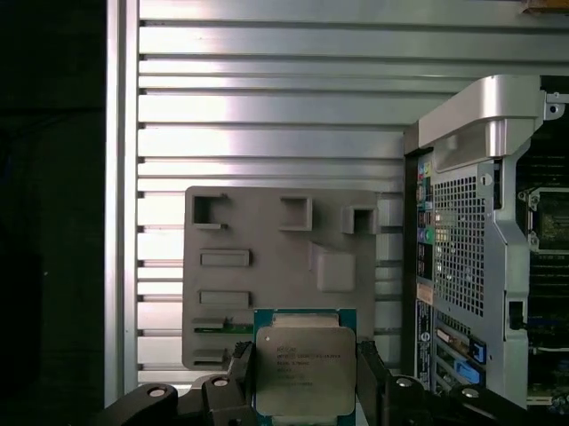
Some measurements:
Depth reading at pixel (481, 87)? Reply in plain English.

In camera coordinates, pixel (481, 87) has a depth of 249 mm.

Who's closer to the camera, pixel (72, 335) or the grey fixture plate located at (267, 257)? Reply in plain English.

Looking at pixel (72, 335) and the grey fixture plate located at (267, 257), the camera sits closer to the grey fixture plate located at (267, 257).

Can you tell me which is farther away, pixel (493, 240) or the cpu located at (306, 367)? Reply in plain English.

Of pixel (493, 240) and the cpu located at (306, 367), the one sitting further away is pixel (493, 240).

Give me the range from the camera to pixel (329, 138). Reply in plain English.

The camera depth at pixel (329, 138) is 407 mm.

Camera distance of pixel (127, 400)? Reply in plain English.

The estimated depth of pixel (127, 400) from the camera is 98 mm.

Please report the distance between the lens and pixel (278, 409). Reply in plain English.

The distance from the camera to pixel (278, 409) comes out to 150 mm.

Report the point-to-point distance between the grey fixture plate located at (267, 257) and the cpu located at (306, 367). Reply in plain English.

The grey fixture plate located at (267, 257) and the cpu located at (306, 367) are 250 mm apart.

